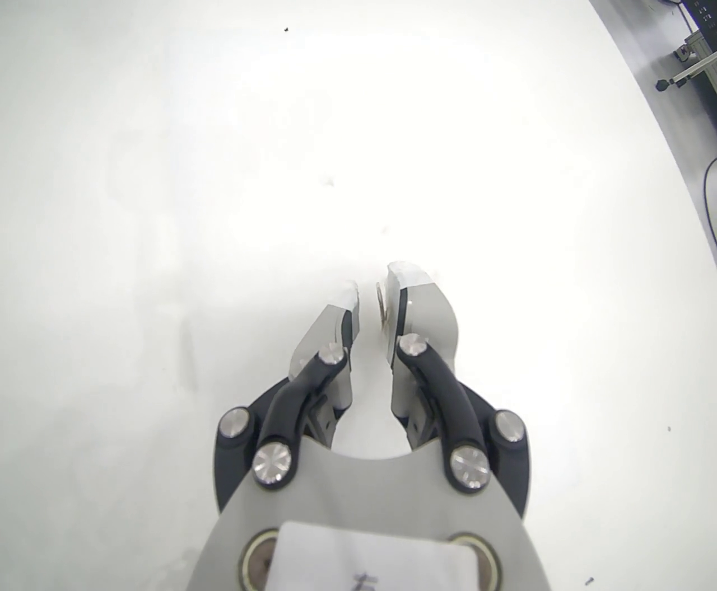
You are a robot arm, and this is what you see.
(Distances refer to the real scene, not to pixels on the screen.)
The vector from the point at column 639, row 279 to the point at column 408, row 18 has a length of 248mm.
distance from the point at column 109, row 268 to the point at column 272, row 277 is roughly 77mm
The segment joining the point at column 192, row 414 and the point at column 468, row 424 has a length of 122mm.
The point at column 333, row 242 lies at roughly 141mm from the camera.
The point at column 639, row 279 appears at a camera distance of 186mm.
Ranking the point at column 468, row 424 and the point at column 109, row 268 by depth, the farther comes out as the point at column 109, row 268.
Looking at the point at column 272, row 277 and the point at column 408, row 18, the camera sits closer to the point at column 272, row 277.
